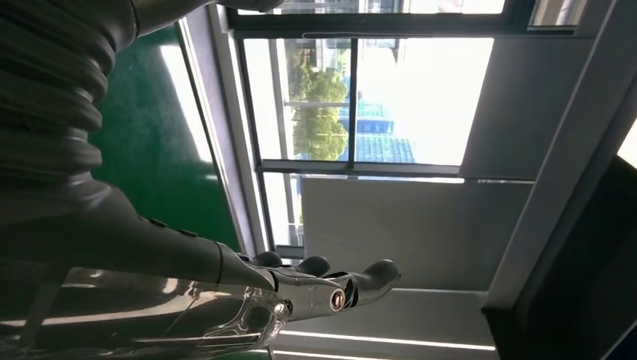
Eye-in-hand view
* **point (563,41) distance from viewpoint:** 141.0 cm
